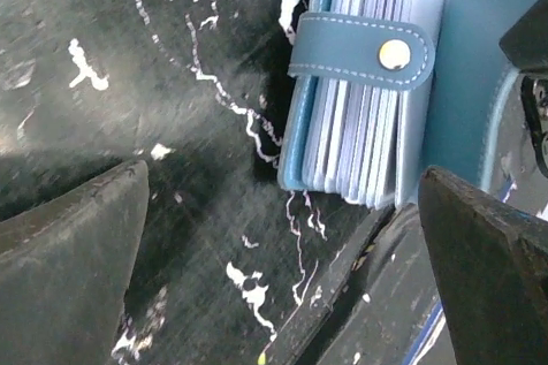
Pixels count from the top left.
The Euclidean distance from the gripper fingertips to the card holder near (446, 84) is 7.8 centimeters.
